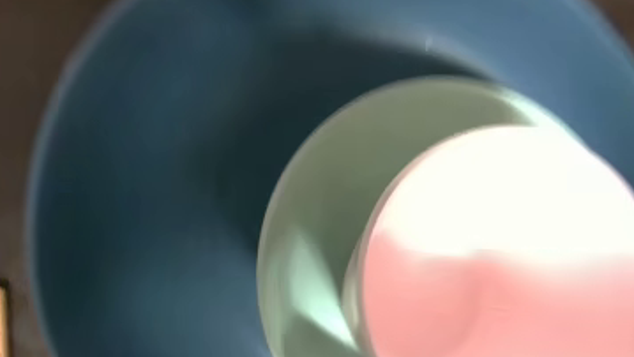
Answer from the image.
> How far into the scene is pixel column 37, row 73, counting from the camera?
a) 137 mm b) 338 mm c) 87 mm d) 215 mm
d
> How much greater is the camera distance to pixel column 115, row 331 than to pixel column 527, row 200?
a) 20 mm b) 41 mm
b
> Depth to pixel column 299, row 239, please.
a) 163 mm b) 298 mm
a
